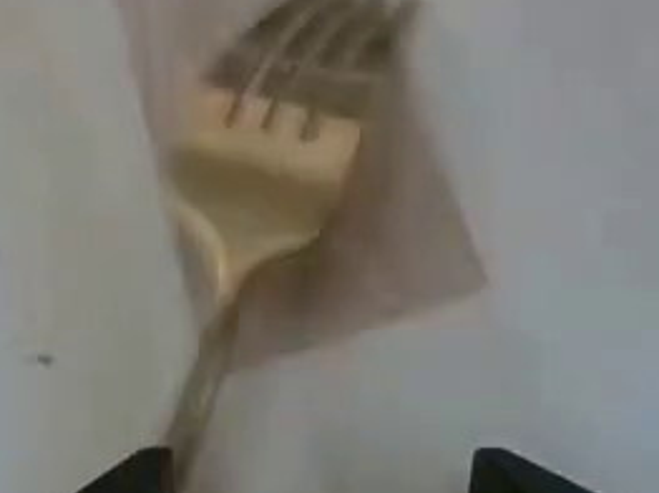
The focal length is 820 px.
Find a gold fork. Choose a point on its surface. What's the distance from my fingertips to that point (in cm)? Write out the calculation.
Where the fingertips would meet: pixel (335, 480), depth ≈ 10.9 cm
Gold fork: pixel (285, 99), depth ≈ 12.9 cm
Ahead = object depth - fingertip depth = 12.9 - 10.9 = 2.0 cm
Right of the fingertips ≈ -0.6 cm
Down from the fingertips ≈ -5.7 cm
Straight-line distance = √(ahead² + right² + down²) = √(2.0² + (-0.6)² + (-5.7)²) = 6.1 cm
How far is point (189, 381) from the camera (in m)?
0.132
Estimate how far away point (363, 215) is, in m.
0.134
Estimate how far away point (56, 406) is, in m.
0.137
